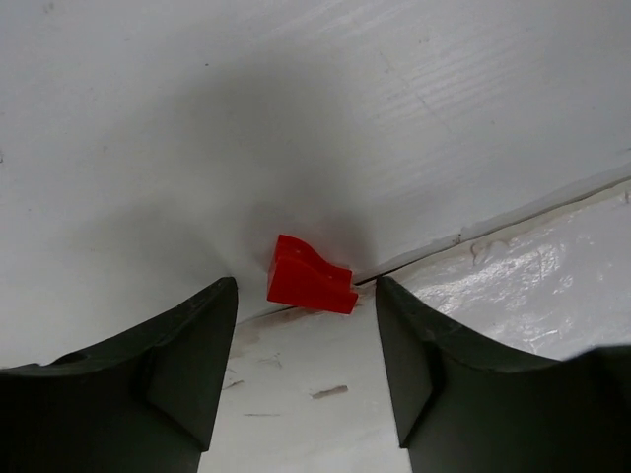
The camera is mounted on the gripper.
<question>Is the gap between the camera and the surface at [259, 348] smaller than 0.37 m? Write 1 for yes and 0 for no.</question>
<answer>1</answer>
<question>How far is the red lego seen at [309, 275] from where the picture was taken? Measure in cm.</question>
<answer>around 13.5 cm</answer>
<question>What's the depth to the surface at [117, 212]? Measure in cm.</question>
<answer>around 13.0 cm</answer>
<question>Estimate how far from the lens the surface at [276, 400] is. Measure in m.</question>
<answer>around 0.192 m</answer>
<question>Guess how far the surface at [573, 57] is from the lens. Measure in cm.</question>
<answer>around 11.8 cm</answer>
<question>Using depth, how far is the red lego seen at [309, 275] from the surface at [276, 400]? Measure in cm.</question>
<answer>around 9.1 cm</answer>
